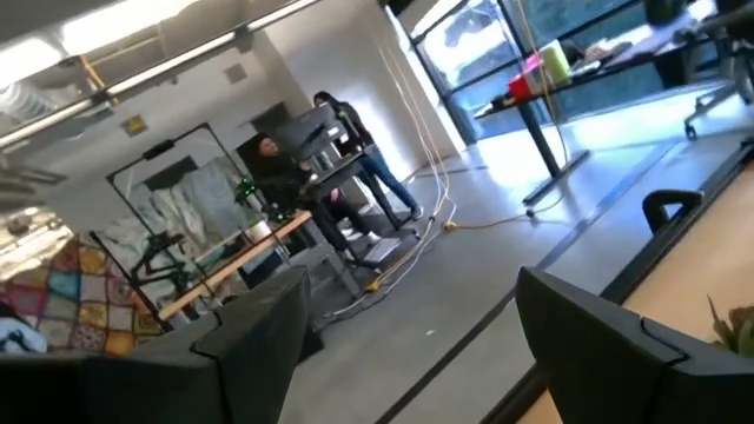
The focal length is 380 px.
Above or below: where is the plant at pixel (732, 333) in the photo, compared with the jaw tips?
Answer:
below
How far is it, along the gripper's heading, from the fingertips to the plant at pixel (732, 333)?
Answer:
5.9 inches
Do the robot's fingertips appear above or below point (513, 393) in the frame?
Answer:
above
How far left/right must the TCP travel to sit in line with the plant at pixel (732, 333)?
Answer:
right by 10.4 inches
